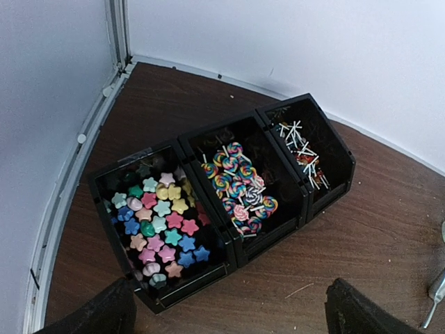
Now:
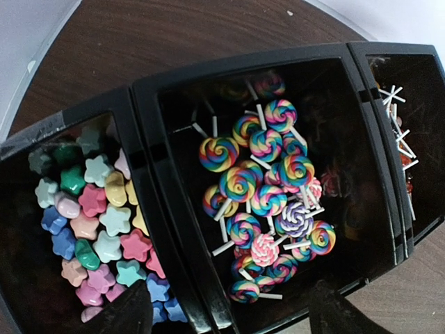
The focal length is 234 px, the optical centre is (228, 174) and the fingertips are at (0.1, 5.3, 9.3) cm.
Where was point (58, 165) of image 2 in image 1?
[125, 185]
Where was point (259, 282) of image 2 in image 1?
[242, 229]
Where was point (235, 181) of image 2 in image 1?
[219, 181]
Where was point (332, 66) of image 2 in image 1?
[251, 120]
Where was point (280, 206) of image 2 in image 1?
[243, 191]
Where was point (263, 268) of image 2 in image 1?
[242, 222]
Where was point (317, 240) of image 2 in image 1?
[267, 204]
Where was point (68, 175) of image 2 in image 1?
[133, 188]
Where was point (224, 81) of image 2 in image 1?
[206, 136]
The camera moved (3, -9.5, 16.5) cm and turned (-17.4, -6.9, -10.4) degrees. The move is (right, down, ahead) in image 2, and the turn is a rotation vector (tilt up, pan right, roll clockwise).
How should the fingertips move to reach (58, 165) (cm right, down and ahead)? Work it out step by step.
In image 1: (125, 185)
Lens distortion: too large to triangulate
Estimated depth ≈ 13.5 cm
Right of the camera ≈ -11.9 cm
Down from the camera ≈ -0.6 cm
Offset = (right, down, depth) − fingertips = (-11.9, -0.6, 13.5) − (0.1, 5.3, 9.3) = (-12.0, -5.9, 4.2) cm
Between the fingers? no
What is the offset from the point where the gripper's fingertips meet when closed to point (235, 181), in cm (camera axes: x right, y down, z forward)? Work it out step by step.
In image 1: (219, 181)
Lens distortion: small
With the camera's turn undone = (219, 181) rotated by (17.4, 6.9, 10.4) degrees = (253, 109)
Parallax in y = 109 − 181 = -72 px
Pixels from centre = 109 − 174 = -65 px
Depth = (focal length × move down − pixels from centre × move ahead) / parallax = (234 × (-9.5) − (-65) × 16.5) / (-72) = (-2223 − (-1072.5)) / (-72) = -1150.5 / (-72) = 16.0 cm
Right of the camera = (x − centre x) × depth / focal length = (235 − 228) × 16.0 / 234 = 0.5 cm
Down from the camera = (y − centre y) × depth / focal length = (181 − 174) × 16.0 / 234 = 0.5 cm
Offset = (right, down, depth) − fingertips = (0.5, 0.5, 16.0) − (0.1, 5.3, 9.3) = (0.4, -4.8, 6.7) cm
Between the fingers? no
